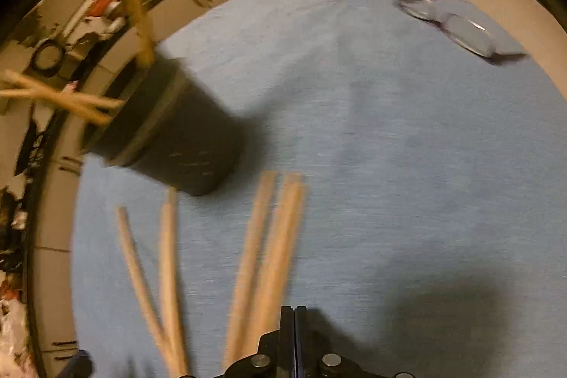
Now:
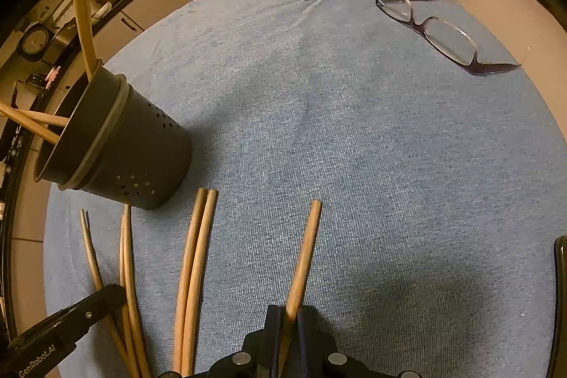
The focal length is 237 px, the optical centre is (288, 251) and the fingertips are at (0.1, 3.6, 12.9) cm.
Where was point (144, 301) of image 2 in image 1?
[194, 289]
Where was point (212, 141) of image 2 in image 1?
[265, 126]
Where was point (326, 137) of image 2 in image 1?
[375, 120]
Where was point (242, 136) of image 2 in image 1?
[295, 122]
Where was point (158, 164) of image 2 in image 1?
[215, 147]
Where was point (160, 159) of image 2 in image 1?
[217, 141]
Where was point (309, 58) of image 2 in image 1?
[350, 53]
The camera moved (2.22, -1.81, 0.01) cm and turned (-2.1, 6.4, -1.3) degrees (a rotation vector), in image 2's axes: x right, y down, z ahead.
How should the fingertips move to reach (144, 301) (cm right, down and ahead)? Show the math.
Match in image 1: (194, 289)
Lens distortion: too large to triangulate
Estimated depth ≈ 15.7 cm
Right of the camera ≈ -11.3 cm
Down from the camera ≈ 3.9 cm
From the fingertips = (right, down, depth) - fingertips = (-11.3, 3.9, 15.7) - (0.1, 3.6, 12.9) = (-11.4, 0.3, 2.8) cm
Is that point where the fingertips would close? no
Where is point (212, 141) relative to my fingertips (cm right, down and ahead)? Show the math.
Match in image 1: (265, 126)
Lens distortion: too large to triangulate
Estimated depth ≈ 15.1 cm
Right of the camera ≈ -5.5 cm
Down from the camera ≈ -8.0 cm
From the fingertips = (right, down, depth) - fingertips = (-5.5, -8.0, 15.1) - (0.1, 3.6, 12.9) = (-5.6, -11.6, 2.2) cm
Is that point where the fingertips would close? no
